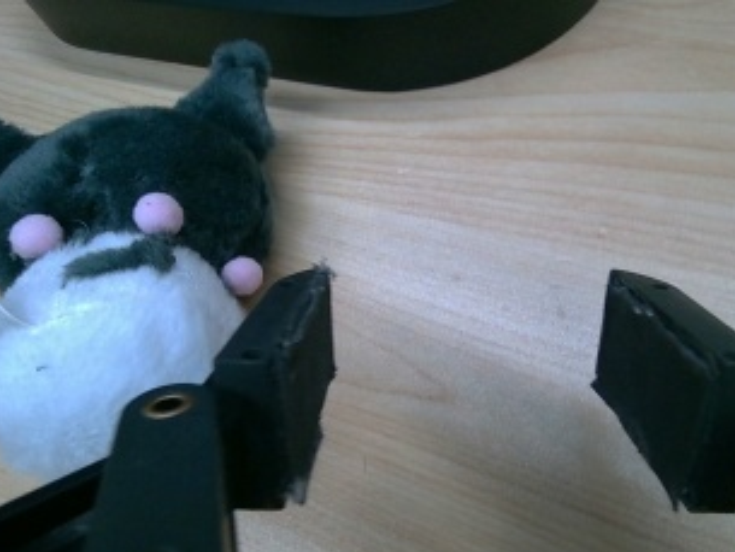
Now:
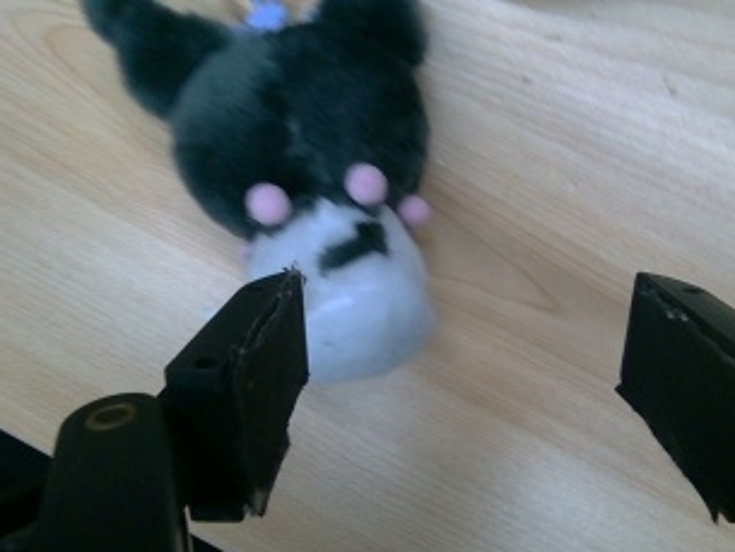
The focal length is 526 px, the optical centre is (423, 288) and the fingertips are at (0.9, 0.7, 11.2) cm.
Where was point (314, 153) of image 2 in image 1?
[104, 188]
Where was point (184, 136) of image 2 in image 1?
out of view
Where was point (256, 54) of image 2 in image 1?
[73, 126]
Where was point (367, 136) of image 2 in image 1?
[170, 174]
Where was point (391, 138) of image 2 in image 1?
[205, 186]
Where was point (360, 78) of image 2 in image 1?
[172, 132]
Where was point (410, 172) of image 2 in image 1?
[232, 225]
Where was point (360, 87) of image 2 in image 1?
[169, 137]
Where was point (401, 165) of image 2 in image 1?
[216, 213]
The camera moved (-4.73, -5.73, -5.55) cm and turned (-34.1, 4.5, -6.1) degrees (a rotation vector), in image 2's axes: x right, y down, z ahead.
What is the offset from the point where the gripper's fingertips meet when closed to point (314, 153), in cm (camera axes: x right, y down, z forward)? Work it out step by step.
Same point in image 1: (104, 188)
Lens distortion: small
With the camera's turn undone = (104, 188) rotated by (34.1, -4.5, 6.1) degrees = (-75, -326)
Disparity in y = -326 − 153 = -479 px
Pixels from centre = -326 − 288 = -614 px
Depth = (focal length × move down − pixels from centre × move ahead) ÷ disparity = (526 × (-5.73) − (-614) × (-5.55)) ÷ (-479) = (-3013.98 − 3407.7) ÷ (-479) = -6421.68 ÷ (-479) = 13.4 cm
Right of the camera = (x − centre x) × depth ÷ focal length = (314 − 423) × 13.4 ÷ 526 = -2.8 cm
Down from the camera = (y − centre y) × depth ÷ focal length = (153 − 288) × 13.4 ÷ 526 = -3.4 cm
From the fingertips = (right, down, depth) − fingertips = (-2.8, -3.4, 13.4) − (0.9, 0.7, 11.2) = (-3.7, -4.1, 2.2) cm
Would the fingertips close on that exact spot? no
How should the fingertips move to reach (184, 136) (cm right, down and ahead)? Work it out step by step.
Same point in image 1: out of view, so can't triangulate
Depth ≈ 13.8 cm
Right of the camera = (x − centre x) × depth ÷ focal length = (184 − 423) × 13.8 ÷ 526 = -6.3 cm
Down from the camera = (y − centre y) × depth ÷ focal length = (136 − 288) × 13.8 ÷ 526 = -4.0 cm
From the fingertips = (right, down, depth) − fingertips = (-6.3, -4.0, 13.8) − (0.9, 0.7, 11.2) = (-7.2, -4.7, 2.6) cm
Would the fingertips close on that exact spot? no
